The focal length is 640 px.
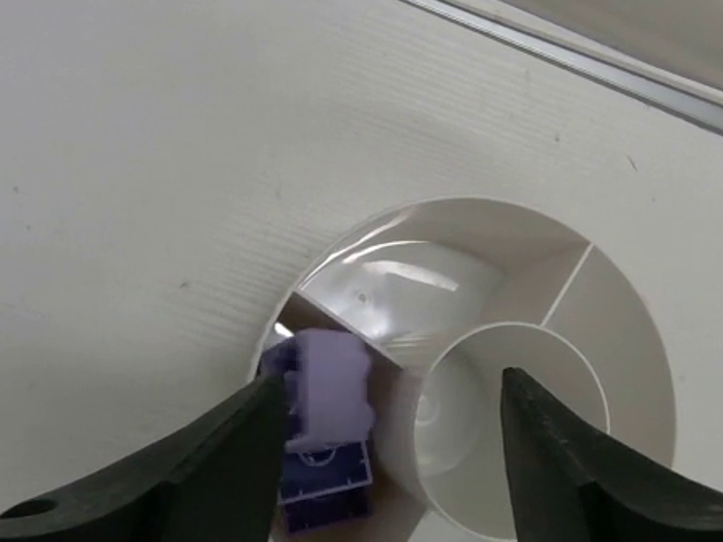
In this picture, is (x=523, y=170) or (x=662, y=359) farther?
(x=523, y=170)

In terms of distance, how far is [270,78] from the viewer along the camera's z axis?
0.983 feet

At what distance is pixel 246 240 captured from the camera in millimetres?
287

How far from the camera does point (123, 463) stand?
0.10 m

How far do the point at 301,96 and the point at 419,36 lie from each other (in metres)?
0.07

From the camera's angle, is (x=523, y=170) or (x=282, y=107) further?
(x=523, y=170)

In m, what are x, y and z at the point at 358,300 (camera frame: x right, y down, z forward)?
(-0.001, 0.013, 0.281)

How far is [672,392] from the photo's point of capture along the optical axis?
0.21m

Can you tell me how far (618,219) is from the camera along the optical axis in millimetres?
326

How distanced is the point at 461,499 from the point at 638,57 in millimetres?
277

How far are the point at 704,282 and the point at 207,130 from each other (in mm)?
266

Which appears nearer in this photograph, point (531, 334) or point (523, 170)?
point (531, 334)

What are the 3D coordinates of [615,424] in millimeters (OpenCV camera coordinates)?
(95, 57, 228)

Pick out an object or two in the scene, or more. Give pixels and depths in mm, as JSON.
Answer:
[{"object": "white dish", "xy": [623, 347], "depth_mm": 223}, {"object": "lavender brick", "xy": [332, 387], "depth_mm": 186}]

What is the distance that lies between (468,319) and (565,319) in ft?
0.22

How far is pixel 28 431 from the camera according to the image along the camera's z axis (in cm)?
26.0

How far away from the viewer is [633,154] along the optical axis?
33.4cm

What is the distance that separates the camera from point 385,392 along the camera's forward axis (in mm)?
192
